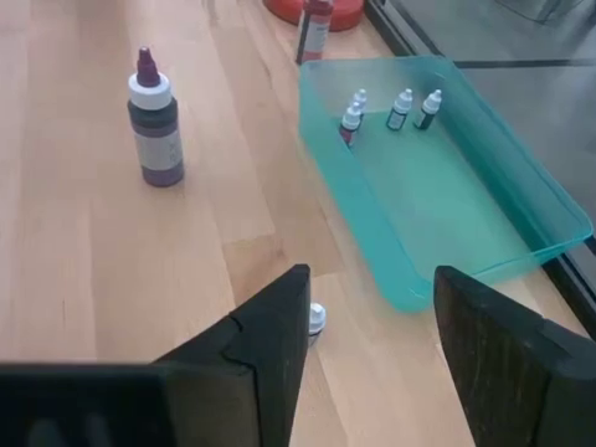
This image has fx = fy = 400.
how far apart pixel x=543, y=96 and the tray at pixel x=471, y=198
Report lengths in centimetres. about 224.2 centimeters
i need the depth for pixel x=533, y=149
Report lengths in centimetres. about 186.2 centimeters
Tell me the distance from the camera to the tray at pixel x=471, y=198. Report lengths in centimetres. about 41.1 centimeters
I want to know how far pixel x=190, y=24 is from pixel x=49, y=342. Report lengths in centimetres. about 40.5 centimeters
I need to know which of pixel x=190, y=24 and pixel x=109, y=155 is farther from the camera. pixel x=190, y=24
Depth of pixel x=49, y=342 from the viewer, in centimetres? about 27.5 centimeters
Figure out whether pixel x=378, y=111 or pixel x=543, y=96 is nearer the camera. pixel x=378, y=111
